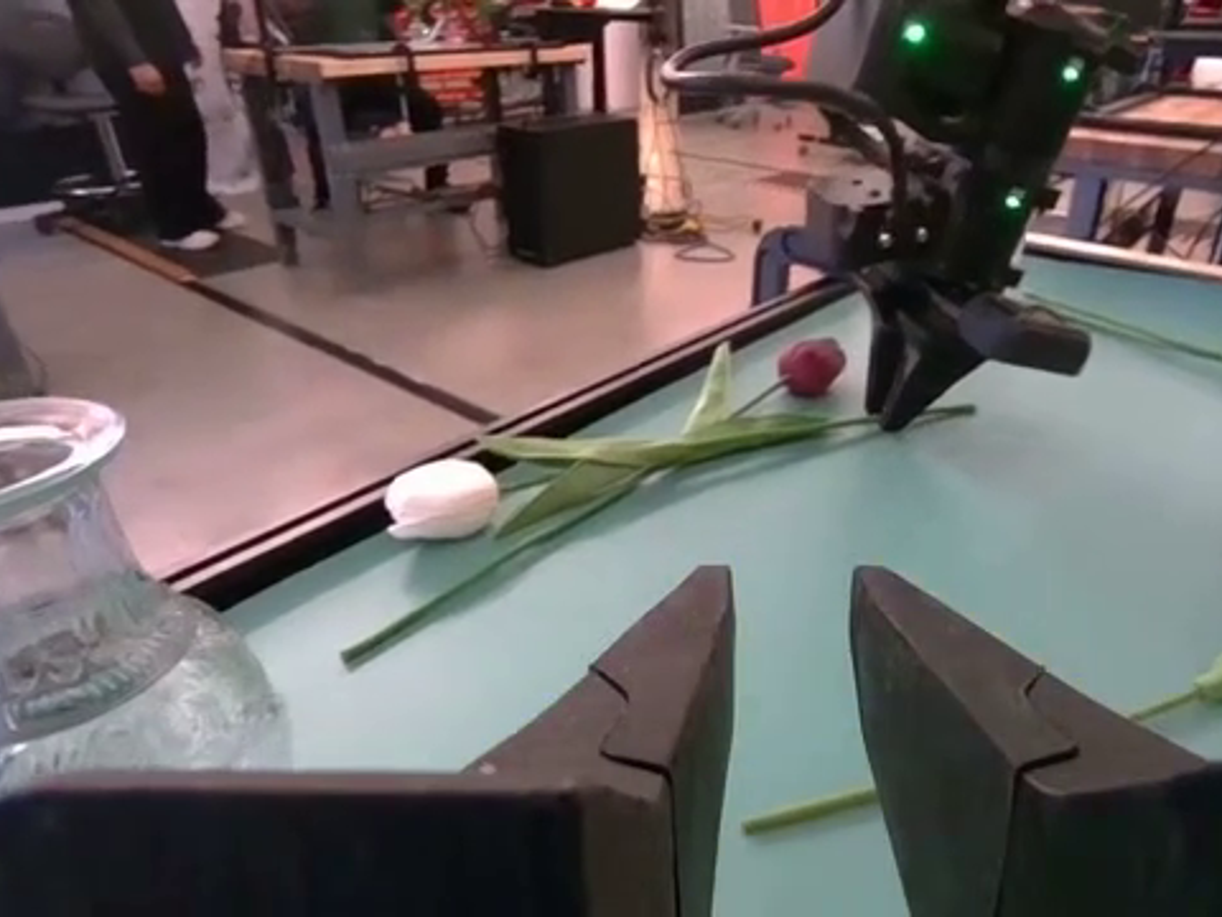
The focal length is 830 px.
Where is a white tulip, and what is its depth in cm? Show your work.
Pixel: (444, 497)
Opposite edges: (385, 499), (497, 499)
Size in pixels = 497 - 385 = 112 px
Physical size ≈ 4.6 cm
Distance = focal length · physical size / size in pixels = 830 · 4.6 / 112 = 34.1 cm
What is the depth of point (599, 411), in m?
0.464
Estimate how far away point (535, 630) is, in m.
0.313
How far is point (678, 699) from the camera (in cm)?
6.8
